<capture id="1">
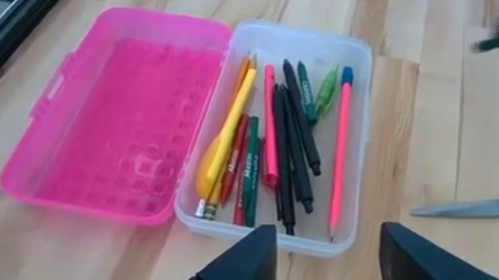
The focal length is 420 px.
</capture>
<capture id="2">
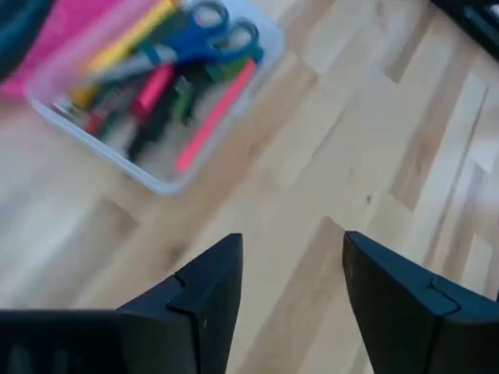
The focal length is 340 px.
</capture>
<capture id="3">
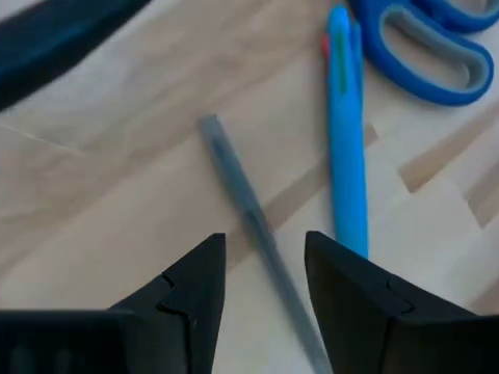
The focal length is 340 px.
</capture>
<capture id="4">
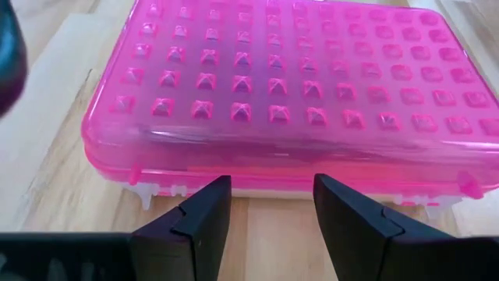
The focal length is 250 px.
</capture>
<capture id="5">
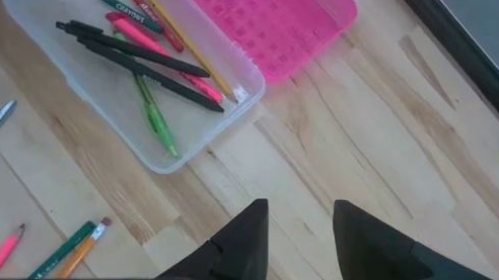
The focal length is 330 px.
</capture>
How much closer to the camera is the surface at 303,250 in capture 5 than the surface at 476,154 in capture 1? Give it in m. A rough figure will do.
0.05

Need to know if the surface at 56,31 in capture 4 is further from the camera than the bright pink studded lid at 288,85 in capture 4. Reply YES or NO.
YES

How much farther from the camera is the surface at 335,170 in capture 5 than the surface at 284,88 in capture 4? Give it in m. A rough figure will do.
0.22

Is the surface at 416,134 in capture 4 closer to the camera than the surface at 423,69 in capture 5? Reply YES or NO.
YES

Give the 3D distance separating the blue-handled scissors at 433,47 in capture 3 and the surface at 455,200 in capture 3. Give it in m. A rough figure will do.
0.08

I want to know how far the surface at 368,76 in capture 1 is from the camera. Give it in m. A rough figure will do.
0.39

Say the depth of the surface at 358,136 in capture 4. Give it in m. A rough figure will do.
0.11

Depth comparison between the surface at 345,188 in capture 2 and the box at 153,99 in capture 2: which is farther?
surface at 345,188 in capture 2

